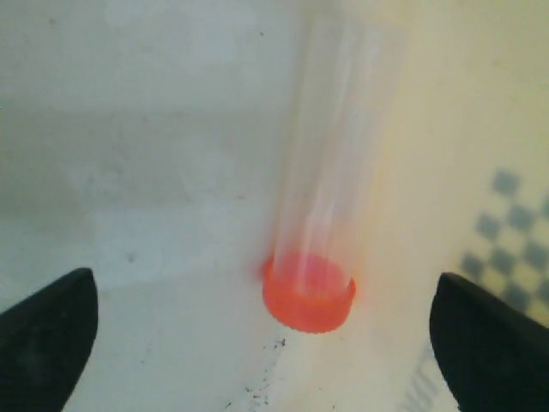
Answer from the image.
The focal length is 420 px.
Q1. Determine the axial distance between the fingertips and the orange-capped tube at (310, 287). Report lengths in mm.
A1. About 30 millimetres along the axis.

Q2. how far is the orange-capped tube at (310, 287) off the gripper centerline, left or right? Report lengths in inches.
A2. Best guess: 0.6 inches to the right.

